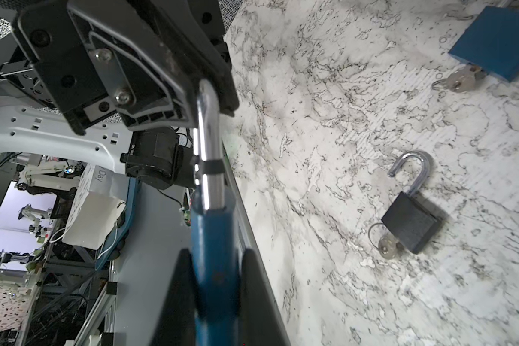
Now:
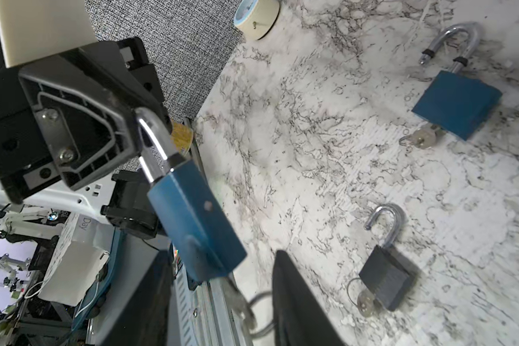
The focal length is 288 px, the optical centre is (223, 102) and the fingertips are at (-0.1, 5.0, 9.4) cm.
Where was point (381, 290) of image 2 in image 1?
[405, 234]
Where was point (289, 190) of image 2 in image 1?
[306, 140]
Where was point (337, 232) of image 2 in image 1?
[358, 180]
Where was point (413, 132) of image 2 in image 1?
[448, 75]
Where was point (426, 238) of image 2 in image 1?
[456, 184]
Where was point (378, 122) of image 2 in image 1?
[408, 66]
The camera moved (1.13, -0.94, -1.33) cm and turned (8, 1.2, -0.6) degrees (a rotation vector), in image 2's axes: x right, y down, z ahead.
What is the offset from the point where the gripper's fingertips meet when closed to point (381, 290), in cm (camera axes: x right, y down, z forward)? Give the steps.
Same point in image 1: (405, 234)
Lens distortion: small
Corrected for the turn = (405, 234) rotated by (-8, -1.2, 0.6) degrees = (409, 286)
Parallax in x = 409 - 381 = 28 px
Pixels from centre = 409 - 223 = 186 px
Depth = (focal length * move right - pixels from centre * move ahead) / parallax = (288 * 1.13 - 186 * (-1.33)) / 28 = (325.44 - (-247.38)) / 28 = 572.82 / 28 = 20.5 cm
Right of the camera ~ 11.3 cm
Down from the camera ~ 12.7 cm
Offset = (right, down, depth) - fingertips = (11.3, 12.7, 20.5) - (-0.1, 5.0, 9.4) = (11.4, 7.7, 11.1) cm
Between the fingers? no
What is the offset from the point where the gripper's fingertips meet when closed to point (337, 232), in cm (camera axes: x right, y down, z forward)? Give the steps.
Same point in image 1: (358, 180)
Lens distortion: small
Corrected for the turn = (358, 180) rotated by (-8, -1.2, 0.6) degrees = (356, 226)
Parallax in x = 356 - 337 = 19 px
Pixels from centre = 356 - 223 = 133 px
Depth = (focal length * move right - pixels from centre * move ahead) / parallax = (288 * 1.13 - 133 * (-1.33)) / 19 = (325.44 - (-176.89)) / 19 = 502.33 / 19 = 26.4 cm
Right of the camera ~ 10.5 cm
Down from the camera ~ 11.3 cm
Offset = (right, down, depth) - fingertips = (10.5, 11.3, 26.4) - (-0.1, 5.0, 9.4) = (10.6, 6.3, 17.0) cm
Between the fingers? no
